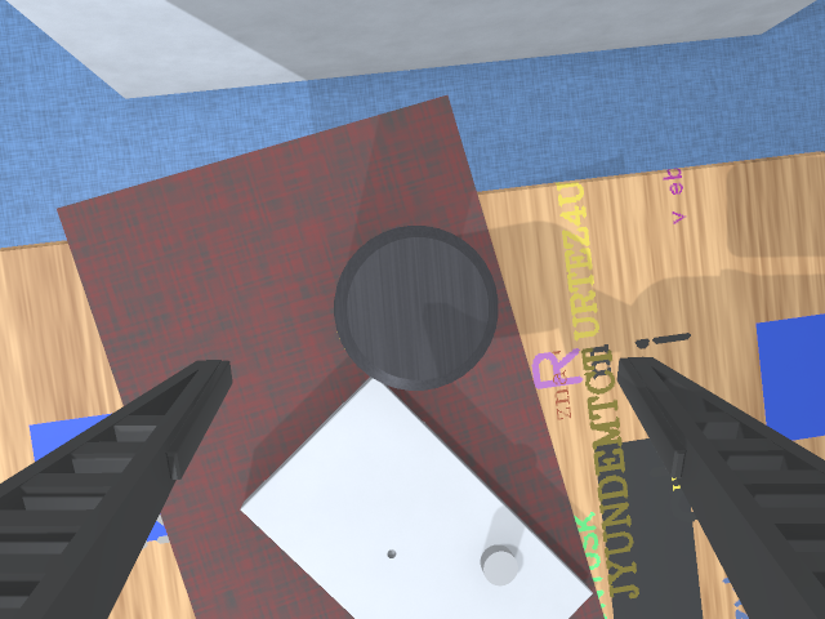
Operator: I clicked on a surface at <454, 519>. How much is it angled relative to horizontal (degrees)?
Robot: 0
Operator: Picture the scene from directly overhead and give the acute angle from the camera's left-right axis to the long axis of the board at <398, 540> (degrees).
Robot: 45
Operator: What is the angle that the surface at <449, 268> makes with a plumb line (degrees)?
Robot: 90
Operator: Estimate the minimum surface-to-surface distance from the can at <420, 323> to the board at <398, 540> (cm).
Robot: 1.2
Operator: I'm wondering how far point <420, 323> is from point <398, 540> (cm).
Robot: 16.9
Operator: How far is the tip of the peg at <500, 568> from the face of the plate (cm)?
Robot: 0.9
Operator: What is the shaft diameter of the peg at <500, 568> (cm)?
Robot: 1.7
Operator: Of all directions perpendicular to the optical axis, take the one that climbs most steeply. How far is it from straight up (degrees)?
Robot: 84
